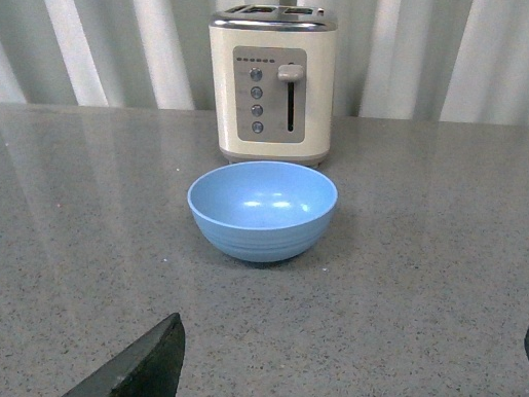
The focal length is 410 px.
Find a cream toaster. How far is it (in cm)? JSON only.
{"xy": [273, 51], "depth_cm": 45.6}
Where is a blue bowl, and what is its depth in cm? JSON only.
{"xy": [262, 211], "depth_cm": 43.0}
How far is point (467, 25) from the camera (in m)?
0.686
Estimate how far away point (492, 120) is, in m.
0.794
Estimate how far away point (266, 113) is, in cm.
49.5
